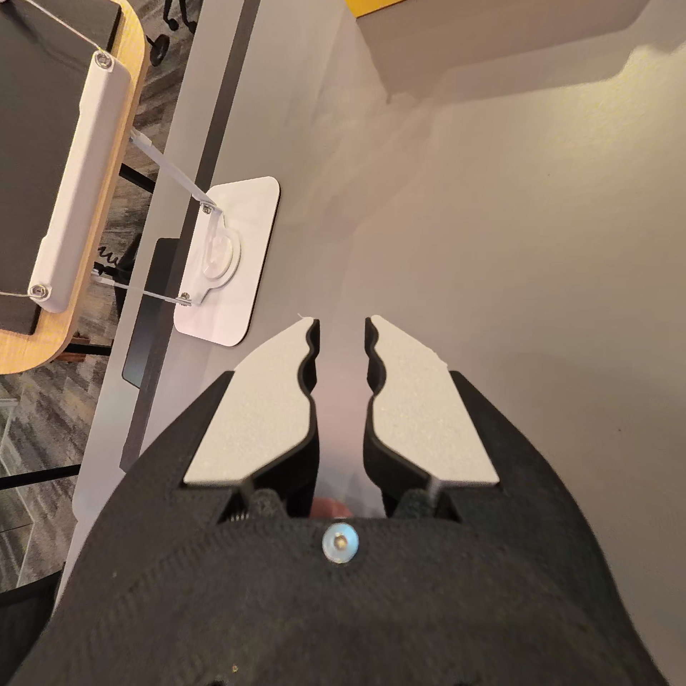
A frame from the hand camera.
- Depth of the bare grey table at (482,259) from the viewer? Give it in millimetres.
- 232 mm
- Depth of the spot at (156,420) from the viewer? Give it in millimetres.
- 435 mm
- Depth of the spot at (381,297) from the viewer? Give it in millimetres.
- 274 mm
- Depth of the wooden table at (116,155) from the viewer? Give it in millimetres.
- 251 mm
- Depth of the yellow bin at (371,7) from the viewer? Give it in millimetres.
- 319 mm
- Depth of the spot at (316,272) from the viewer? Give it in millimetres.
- 319 mm
